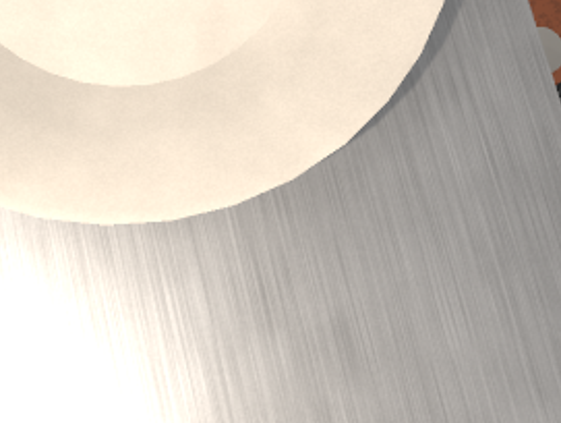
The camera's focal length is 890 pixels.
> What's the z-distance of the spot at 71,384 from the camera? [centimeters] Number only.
22.1
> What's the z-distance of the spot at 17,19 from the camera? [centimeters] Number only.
22.6
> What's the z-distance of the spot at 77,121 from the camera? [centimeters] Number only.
22.0
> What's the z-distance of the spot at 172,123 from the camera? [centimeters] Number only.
22.2
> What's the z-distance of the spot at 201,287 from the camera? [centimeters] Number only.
22.8
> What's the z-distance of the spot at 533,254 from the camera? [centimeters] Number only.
23.9
